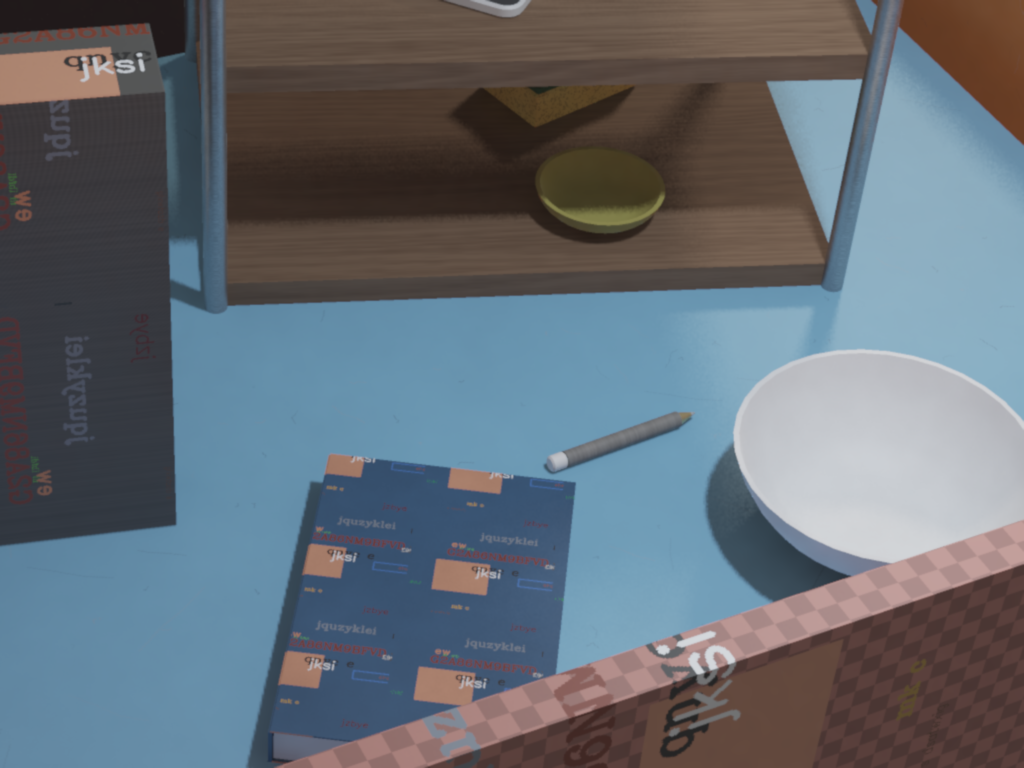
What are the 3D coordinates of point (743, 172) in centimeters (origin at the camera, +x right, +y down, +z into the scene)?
(14.9, -13.6, 154.6)

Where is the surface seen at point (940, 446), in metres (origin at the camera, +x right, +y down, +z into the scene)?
(0.242, 0.035, 1.362)

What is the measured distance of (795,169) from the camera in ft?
5.095

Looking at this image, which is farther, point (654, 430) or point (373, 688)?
point (654, 430)

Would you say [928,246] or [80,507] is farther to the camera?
[928,246]

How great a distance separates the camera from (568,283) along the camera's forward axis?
146.3 centimetres

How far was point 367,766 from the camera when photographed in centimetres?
82.4

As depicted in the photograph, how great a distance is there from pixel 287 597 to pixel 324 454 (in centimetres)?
11.1

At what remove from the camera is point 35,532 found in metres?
1.275

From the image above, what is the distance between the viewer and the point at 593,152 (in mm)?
1520

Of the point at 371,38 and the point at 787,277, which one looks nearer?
the point at 371,38

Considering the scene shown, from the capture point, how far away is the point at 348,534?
4.163 ft

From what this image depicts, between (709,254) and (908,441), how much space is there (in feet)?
0.621

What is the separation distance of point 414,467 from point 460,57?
0.762ft

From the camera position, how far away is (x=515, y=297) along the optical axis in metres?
1.462

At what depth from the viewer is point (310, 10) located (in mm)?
1371

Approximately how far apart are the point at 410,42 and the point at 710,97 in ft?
1.036

